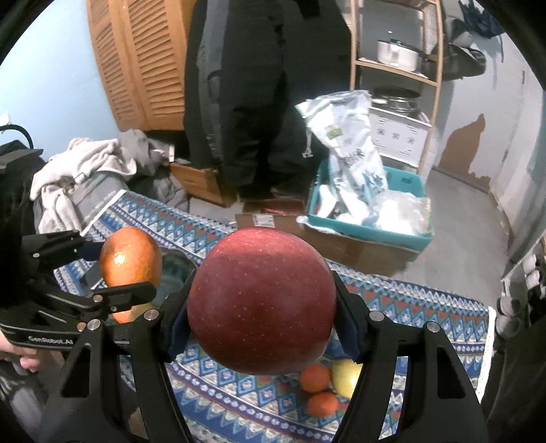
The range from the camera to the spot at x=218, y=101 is 504 millimetres.
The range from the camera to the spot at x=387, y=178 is 593 millimetres.
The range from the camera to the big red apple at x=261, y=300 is 64 millimetres.
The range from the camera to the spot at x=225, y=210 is 1041 millimetres.
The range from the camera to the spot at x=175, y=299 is 83 millimetres.
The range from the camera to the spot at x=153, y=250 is 144 millimetres.
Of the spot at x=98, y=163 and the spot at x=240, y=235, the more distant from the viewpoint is the spot at x=98, y=163.
